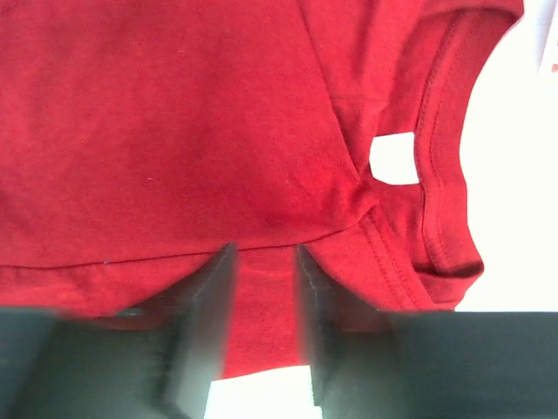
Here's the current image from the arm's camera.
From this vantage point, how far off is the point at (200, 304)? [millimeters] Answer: Roughly 83 millimeters from the viewpoint.
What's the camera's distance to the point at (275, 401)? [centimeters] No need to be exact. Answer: 24 centimeters, roughly.
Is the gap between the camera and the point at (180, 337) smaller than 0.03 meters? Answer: No.
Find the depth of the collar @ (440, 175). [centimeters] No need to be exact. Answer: 18 centimeters from the camera.
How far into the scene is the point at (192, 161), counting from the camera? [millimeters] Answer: It's roughly 159 millimeters from the lens.
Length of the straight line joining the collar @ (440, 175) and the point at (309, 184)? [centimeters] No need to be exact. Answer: Roughly 7 centimeters in a straight line.
